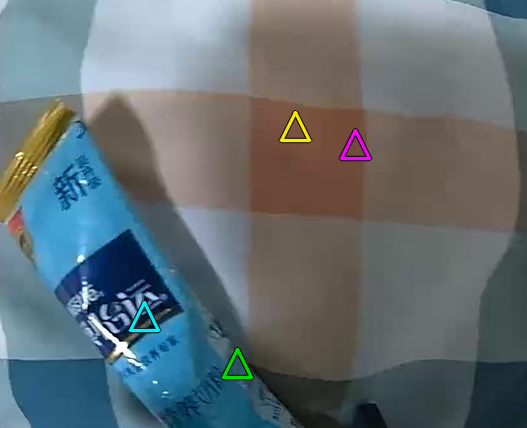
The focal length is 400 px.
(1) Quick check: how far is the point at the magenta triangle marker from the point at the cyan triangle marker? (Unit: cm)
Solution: ~6.4 cm
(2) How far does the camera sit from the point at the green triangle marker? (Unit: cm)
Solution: Around 9.0 cm.
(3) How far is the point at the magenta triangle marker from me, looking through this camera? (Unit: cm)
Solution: Depth: 9.7 cm.
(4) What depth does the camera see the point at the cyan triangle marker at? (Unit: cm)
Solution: Roughly 8.0 cm from the viewpoint.
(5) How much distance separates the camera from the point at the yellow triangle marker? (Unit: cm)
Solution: The point at the yellow triangle marker sits about 9.6 cm away.
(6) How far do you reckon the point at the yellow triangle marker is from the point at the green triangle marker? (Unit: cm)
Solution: ~5.9 cm
